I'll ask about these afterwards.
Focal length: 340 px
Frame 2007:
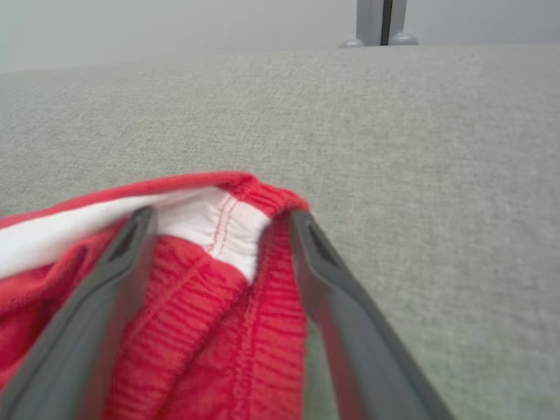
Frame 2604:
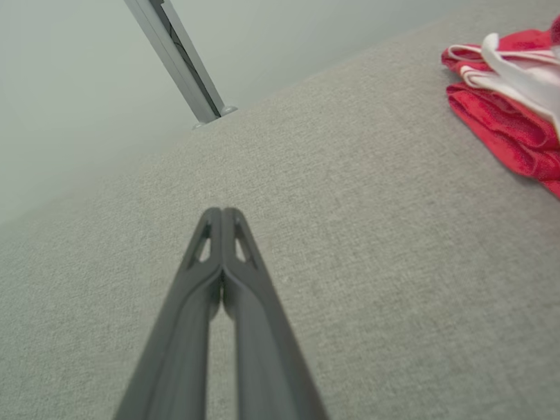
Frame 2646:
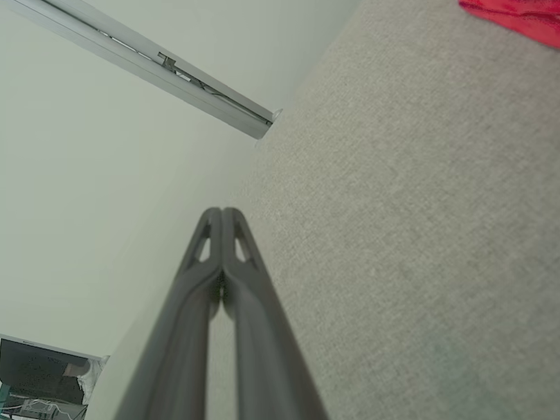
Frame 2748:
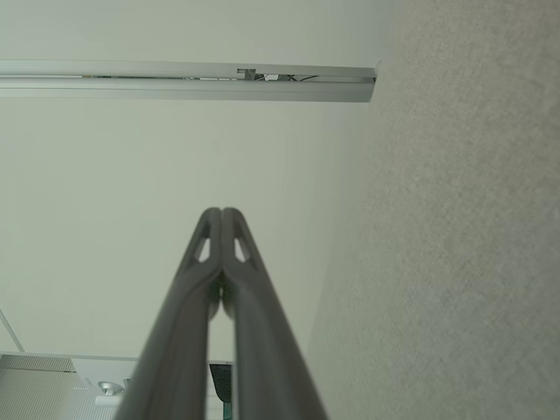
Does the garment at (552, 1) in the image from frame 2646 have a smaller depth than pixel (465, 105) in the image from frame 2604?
yes
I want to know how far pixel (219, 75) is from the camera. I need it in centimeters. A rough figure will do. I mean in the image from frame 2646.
65 centimeters
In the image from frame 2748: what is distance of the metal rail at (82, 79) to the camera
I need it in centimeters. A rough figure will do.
61 centimeters
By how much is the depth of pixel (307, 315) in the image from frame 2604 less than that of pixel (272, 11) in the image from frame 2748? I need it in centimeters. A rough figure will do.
42 centimeters
